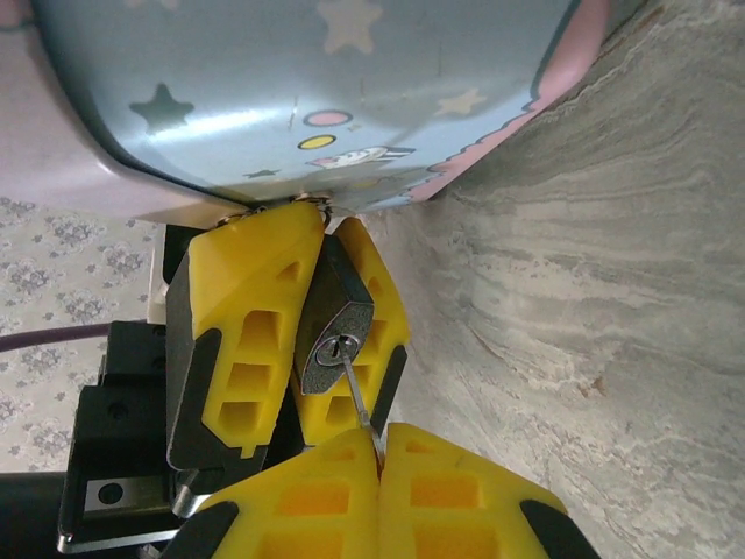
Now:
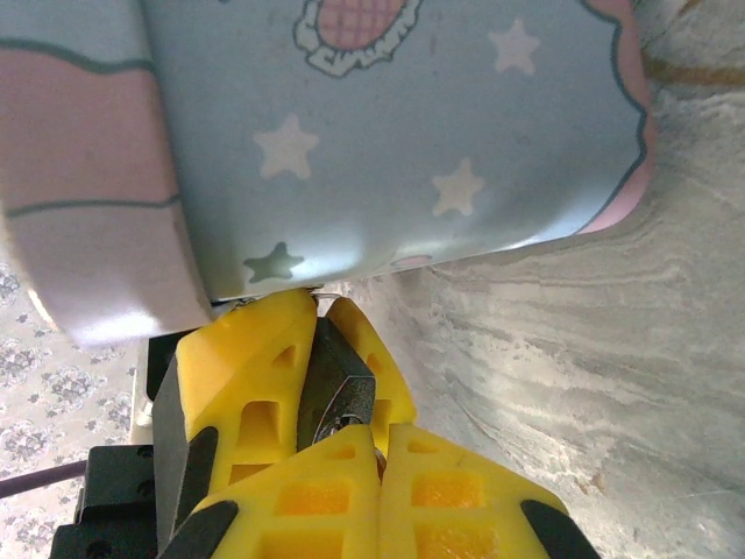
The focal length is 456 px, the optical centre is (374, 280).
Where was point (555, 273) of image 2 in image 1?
[584, 188]
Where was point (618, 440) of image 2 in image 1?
[624, 343]
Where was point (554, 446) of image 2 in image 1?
[561, 356]
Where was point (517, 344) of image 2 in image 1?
[536, 262]
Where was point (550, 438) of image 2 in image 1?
[557, 349]
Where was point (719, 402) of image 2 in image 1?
[724, 295]
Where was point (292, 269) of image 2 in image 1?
moved
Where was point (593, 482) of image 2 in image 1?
[594, 385]
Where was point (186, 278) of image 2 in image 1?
moved
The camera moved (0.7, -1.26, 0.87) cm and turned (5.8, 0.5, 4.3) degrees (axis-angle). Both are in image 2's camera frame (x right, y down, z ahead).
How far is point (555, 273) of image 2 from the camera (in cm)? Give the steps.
In image 1: (584, 188)
Lens distortion: small
With the camera's turn undone = (584, 188) rotated by (-5.8, -0.5, -4.3) degrees = (570, 221)
Shift in y = 221 - 273 = -52 px
Pixels from centre = 221 - 280 = -59 px
Depth = (focal length * move down - pixels from centre * move ahead) / shift = (456 * (-1.26) - (-59) * 0.87) / (-52) = (-574.56 - (-51.33)) / (-52) = -523.23 / (-52) = 10.1 cm
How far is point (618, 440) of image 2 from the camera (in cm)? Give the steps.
In image 1: (624, 343)
Lens distortion: small
With the camera's turn undone = (624, 343) rotated by (-5.8, -0.5, -4.3) degrees = (629, 371)
Shift in y = 371 - 440 = -69 px
Pixels from centre = 371 - 280 = 91 px
Depth = (focal length * move down - pixels from centre * move ahead) / shift = (456 * (-1.26) - 91 * 0.87) / (-69) = (-574.56 - 79.17) / (-69) = -653.73 / (-69) = 9.5 cm
